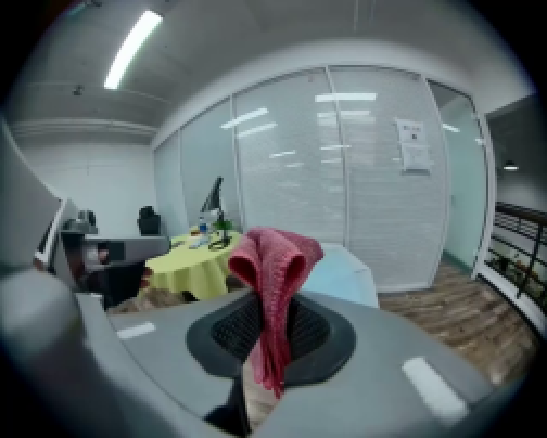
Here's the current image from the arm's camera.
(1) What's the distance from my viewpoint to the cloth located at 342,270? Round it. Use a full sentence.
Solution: The depth of the cloth located at 342,270 is 0.8 m.
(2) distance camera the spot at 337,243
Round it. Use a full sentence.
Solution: Looking through the camera, the spot at 337,243 is about 1.2 m away.
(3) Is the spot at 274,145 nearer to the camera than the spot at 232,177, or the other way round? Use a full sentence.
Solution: Of the spot at 232,177 and the spot at 274,145, the one in front from the camera's view is the spot at 274,145.
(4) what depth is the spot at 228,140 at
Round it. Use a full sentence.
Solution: Seen from the camera, the spot at 228,140 lies at a depth of 1.4 m.
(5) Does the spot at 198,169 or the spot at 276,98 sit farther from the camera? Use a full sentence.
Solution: Looking at the spot at 198,169 and the spot at 276,98, the one further back is the spot at 198,169.
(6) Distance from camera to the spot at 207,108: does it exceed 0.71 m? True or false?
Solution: true
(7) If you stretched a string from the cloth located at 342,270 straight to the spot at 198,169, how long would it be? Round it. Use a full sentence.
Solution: Between the cloth located at 342,270 and the spot at 198,169, the distance is 2.1 m.
